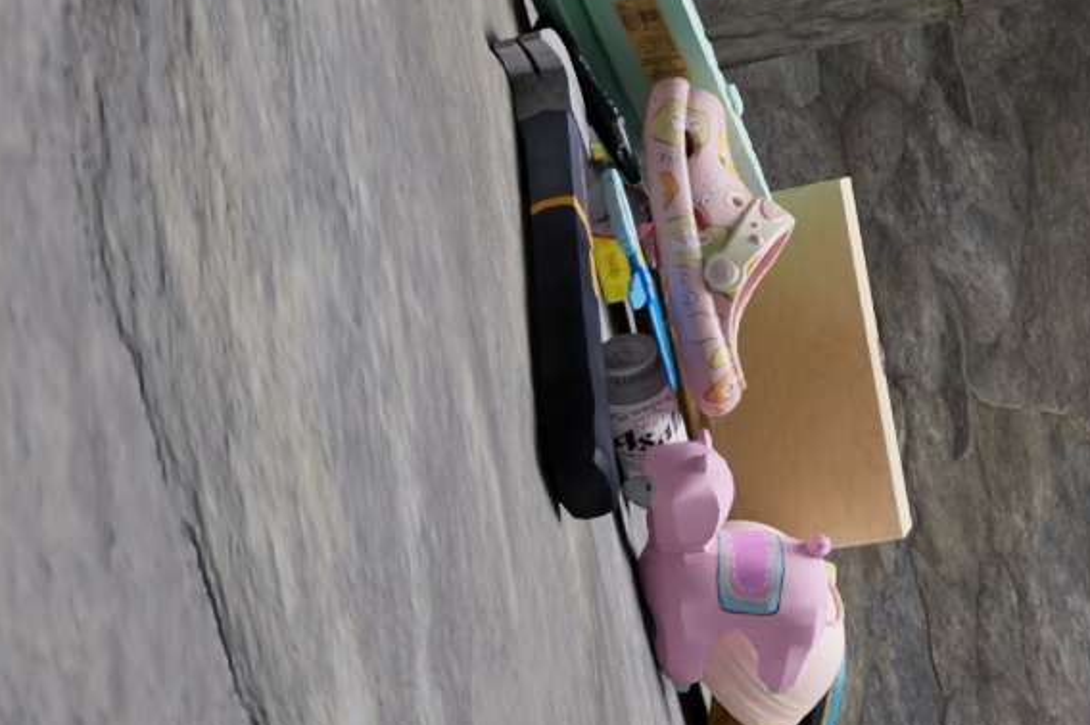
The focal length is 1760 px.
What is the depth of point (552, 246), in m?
0.846
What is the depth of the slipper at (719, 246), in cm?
101.7
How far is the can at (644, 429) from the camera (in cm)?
104.0
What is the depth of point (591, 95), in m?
1.006
